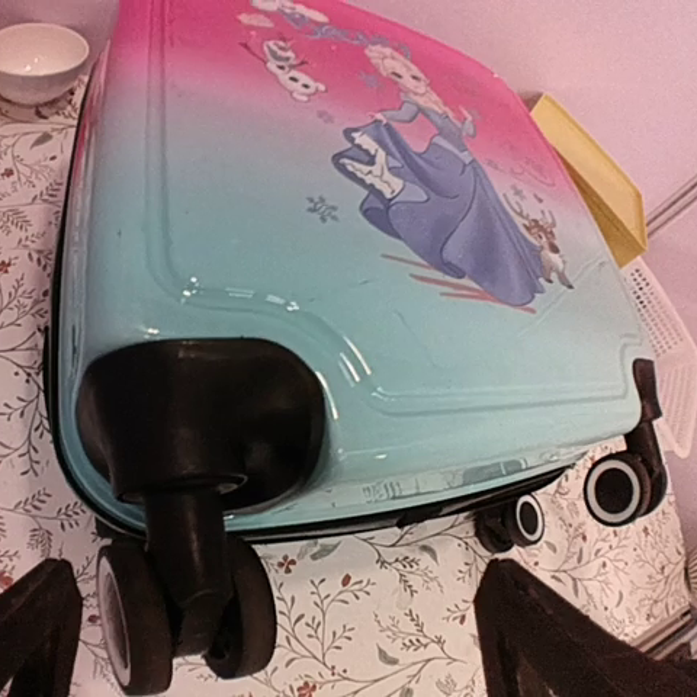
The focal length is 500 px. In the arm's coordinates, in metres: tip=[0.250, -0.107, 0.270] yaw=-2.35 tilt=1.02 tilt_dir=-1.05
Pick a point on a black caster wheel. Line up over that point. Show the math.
Black caster wheel: at (134, 620)
Spot straight below the gripper: (213, 593)
Gap right in the image ≈ -0.021 m
Gap up in the image ≈ -0.010 m
Image right, in the arm's axes = (cos(yaw), sin(yaw)) = (cos(-2.35), sin(-2.35)) = (-0.703, -0.711)
Image up, in the arm's axes = (-sin(yaw), cos(yaw)) = (0.711, -0.703)
Move = gap right * image right + gap up * image up = -0.021 * (-0.703, -0.711) + (-0.010) * (0.711, -0.703) = (0.008, 0.022) m
New position = tip + move = (0.250, -0.107) + (0.008, 0.022) = (0.258, -0.085) m
Distance to move = sqrt(0.008^2 + 0.022^2) = 0.023 m
Lined up already (within 0.02 m)? 0.023 >= 0.02, so no
